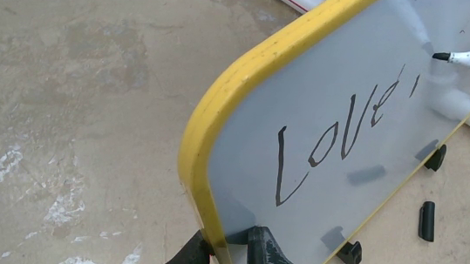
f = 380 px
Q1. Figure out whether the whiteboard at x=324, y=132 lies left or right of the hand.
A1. Right.

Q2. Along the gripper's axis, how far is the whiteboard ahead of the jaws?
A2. 1.9 cm.

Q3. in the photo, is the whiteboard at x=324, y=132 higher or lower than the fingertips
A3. Higher.

